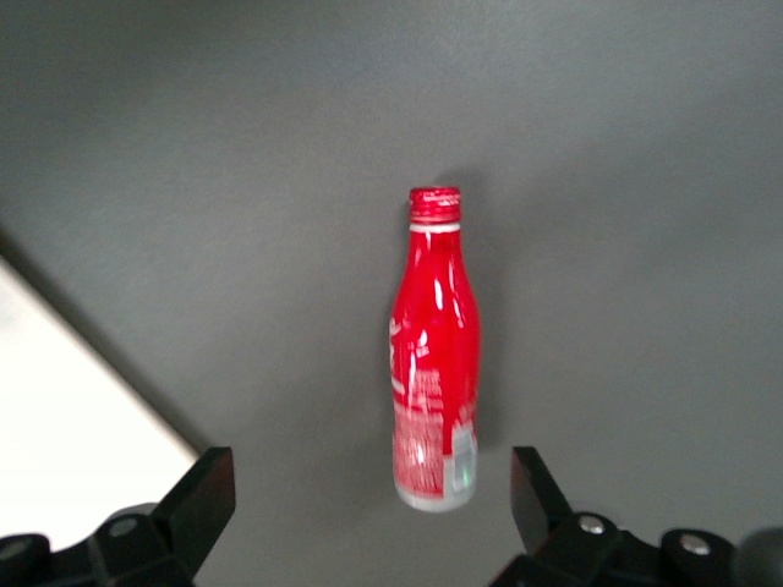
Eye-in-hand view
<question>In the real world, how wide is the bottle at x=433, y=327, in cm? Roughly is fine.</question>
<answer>5 cm</answer>
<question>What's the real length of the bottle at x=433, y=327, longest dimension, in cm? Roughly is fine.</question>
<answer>18 cm</answer>
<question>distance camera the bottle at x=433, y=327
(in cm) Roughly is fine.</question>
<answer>25 cm</answer>
